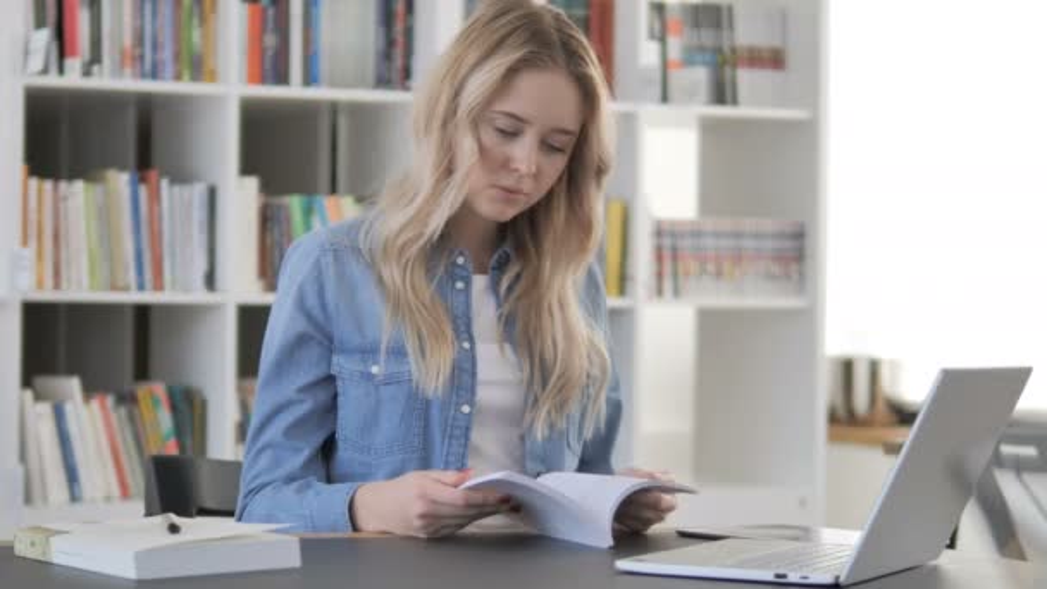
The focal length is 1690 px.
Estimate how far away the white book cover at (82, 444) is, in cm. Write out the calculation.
Edges: (54, 375), (99, 500)
True span: about 27.2 cm
Apparent span = sqrt((99 - 54)^2 + (500 - 375)^2) = 133 px
Distance from the camera = focal length * true span / apparent span = 1690 * 27.2 / 133 = 345.6 cm
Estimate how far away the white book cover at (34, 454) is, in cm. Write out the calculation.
Edges: (26, 388), (36, 505)
True span: about 23.6 cm
Apparent span = sqrt((36 - 26)^2 + (505 - 388)^2) = 117 px
Distance from the camera = focal length * true span / apparent span = 1690 * 23.6 / 117 = 340.9 cm
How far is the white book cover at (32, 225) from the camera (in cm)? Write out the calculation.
Edges: (29, 175), (31, 288)
True span: about 22.4 cm
Apparent span = sqrt((31 - 29)^2 + (288 - 175)^2) = 113 px
Distance from the camera = focal length * true span / apparent span = 1690 * 22.4 / 113 = 335.0 cm
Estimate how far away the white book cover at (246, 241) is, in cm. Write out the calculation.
Edges: (248, 175), (248, 291)
True span: about 24.2 cm
Apparent span = 291 - 175 = 116 px
Distance from the camera = focal length * true span / apparent span = 1690 * 24.2 / 116 = 352.6 cm
